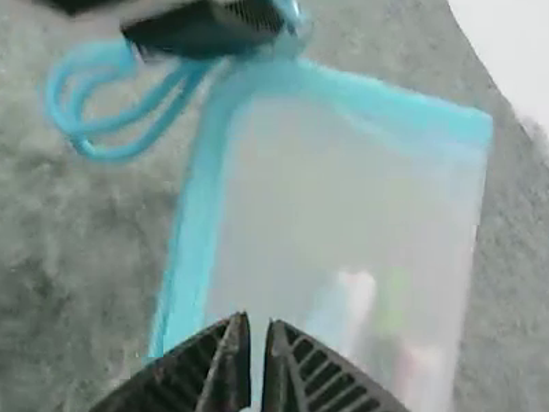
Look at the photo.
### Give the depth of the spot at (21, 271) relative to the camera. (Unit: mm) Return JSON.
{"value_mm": 254}

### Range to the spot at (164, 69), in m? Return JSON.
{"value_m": 0.334}

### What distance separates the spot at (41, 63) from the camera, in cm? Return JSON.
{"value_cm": 30.0}

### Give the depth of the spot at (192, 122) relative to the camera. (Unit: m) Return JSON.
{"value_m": 0.329}

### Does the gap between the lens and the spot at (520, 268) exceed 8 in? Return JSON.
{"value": true}

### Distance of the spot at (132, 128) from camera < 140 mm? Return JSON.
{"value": false}

